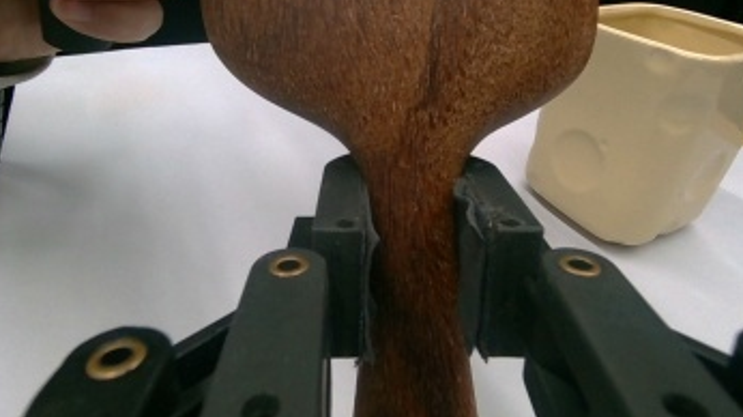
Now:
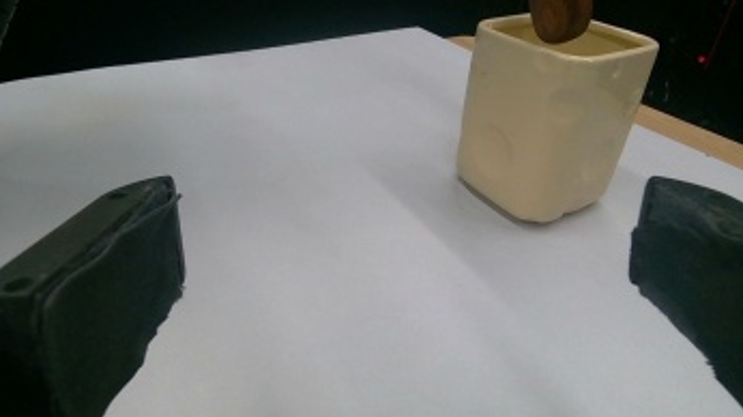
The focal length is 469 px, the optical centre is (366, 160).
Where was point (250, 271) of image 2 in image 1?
hidden
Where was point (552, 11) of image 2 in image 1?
moved
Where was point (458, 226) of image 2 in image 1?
hidden
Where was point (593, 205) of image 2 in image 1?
[686, 228]
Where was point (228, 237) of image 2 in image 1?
[274, 245]
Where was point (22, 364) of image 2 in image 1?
on the gripper
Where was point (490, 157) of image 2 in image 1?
[573, 168]
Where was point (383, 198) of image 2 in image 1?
hidden
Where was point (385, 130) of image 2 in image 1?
hidden
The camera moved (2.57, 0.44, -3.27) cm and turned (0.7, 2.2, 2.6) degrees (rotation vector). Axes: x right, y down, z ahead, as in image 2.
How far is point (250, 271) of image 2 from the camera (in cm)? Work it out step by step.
Same point in image 1: hidden, so can't triangulate
Estimated depth ≈ 24.8 cm
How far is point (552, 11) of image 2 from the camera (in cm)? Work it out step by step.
Same point in image 1: it moved, so can't triangulate
Estimated depth ≈ 25.0 cm
